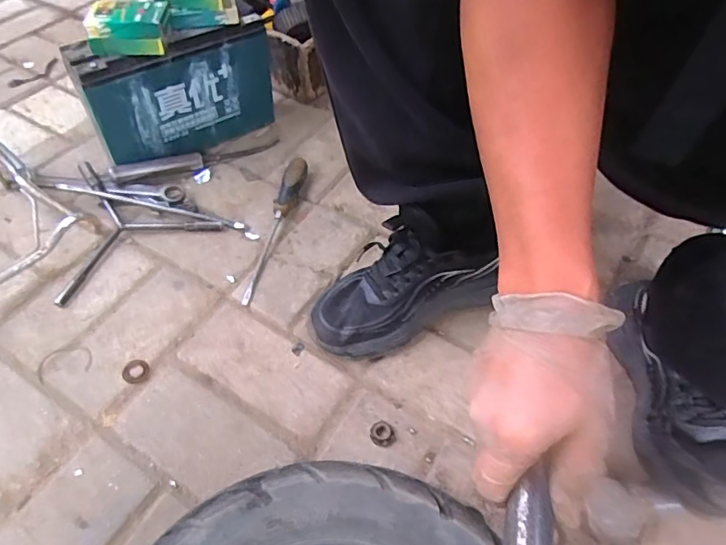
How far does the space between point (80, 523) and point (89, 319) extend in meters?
0.232

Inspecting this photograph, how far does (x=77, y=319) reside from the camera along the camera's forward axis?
1.820 ft

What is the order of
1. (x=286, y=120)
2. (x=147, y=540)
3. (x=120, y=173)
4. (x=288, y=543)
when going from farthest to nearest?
1. (x=286, y=120)
2. (x=120, y=173)
3. (x=147, y=540)
4. (x=288, y=543)

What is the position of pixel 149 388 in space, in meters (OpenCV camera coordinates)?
(-0.232, 0.126, 0.506)

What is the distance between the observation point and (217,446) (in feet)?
1.543

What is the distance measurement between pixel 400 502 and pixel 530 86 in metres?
0.299

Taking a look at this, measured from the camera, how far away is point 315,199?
70.4 cm

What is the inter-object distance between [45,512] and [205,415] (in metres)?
0.163

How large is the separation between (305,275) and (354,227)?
108 millimetres

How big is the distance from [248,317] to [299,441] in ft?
0.540

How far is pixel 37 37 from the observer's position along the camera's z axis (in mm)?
963

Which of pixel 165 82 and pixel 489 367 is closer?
pixel 489 367

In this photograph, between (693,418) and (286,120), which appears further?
(286,120)

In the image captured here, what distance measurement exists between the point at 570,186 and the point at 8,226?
700 millimetres

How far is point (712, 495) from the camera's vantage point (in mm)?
389

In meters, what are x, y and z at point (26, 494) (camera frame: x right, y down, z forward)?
(-0.318, 0.210, 0.430)

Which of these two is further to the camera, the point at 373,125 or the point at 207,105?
the point at 207,105

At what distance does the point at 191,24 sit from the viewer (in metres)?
0.645

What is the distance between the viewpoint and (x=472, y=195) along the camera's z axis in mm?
464

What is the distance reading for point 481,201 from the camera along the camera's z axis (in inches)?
18.47

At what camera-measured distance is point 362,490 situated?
36.9 cm

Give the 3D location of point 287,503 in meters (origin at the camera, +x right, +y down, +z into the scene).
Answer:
(-0.058, 0.177, 0.359)

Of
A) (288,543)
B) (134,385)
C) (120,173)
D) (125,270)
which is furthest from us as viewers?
(120,173)
